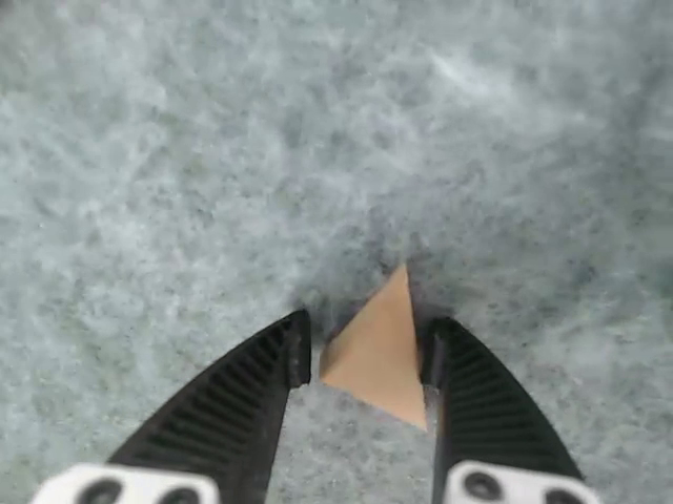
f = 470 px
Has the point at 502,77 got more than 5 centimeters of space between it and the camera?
Yep.
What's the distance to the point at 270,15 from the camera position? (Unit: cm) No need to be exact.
9 centimeters.
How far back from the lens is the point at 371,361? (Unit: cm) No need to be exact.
11 centimeters.
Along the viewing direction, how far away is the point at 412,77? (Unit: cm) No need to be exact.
9 centimeters.
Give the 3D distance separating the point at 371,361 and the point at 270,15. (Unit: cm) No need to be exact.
8 centimeters.
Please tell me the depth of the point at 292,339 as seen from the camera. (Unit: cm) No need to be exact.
11 centimeters.
